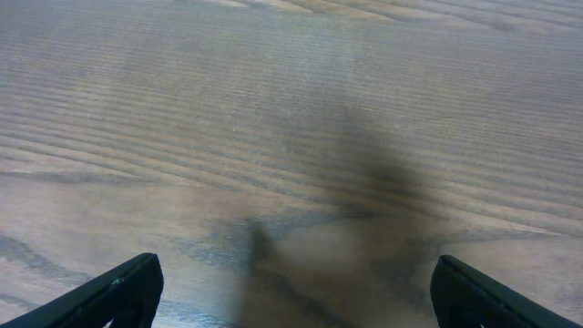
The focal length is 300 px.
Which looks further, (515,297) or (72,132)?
(72,132)

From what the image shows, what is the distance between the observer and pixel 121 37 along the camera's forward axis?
258mm

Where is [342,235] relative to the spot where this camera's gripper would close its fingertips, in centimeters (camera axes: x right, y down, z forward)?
(3.1, 0.9, 8.2)

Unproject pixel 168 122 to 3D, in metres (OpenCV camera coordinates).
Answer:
(-0.091, -0.031, 0.217)

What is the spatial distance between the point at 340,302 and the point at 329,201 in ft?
0.19

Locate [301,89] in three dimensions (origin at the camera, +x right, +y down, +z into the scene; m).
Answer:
(0.006, -0.058, 0.228)

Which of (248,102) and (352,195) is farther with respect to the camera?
(248,102)

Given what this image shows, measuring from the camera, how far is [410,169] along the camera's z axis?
0.645 feet

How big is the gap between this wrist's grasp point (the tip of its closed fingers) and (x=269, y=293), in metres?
0.08

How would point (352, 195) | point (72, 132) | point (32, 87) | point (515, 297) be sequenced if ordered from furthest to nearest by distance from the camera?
1. point (32, 87)
2. point (72, 132)
3. point (352, 195)
4. point (515, 297)

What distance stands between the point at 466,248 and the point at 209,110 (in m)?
0.19

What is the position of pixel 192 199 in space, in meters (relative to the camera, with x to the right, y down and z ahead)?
(-0.065, 0.022, 0.189)

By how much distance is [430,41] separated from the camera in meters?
0.25

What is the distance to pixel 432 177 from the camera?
19.3 centimetres

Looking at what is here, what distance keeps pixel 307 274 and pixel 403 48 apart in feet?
0.65

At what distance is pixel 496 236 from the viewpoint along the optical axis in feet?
0.57

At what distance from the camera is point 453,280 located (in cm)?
8.3

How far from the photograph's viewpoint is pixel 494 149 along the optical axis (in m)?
0.20

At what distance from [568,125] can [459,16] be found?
12.7cm

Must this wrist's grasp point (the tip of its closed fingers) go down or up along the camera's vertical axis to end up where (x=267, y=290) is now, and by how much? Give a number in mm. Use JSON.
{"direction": "down", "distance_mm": 36}

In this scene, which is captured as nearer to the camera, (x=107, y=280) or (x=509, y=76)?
(x=107, y=280)

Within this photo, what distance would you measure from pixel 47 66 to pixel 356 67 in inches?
10.05

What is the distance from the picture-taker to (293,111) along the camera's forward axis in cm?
21.9

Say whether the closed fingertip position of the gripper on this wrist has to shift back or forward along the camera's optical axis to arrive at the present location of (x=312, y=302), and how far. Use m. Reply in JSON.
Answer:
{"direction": "forward", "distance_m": 0.066}

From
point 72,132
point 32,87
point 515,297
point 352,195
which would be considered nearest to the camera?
point 515,297

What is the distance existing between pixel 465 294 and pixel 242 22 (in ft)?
0.86

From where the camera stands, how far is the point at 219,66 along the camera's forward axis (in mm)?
240
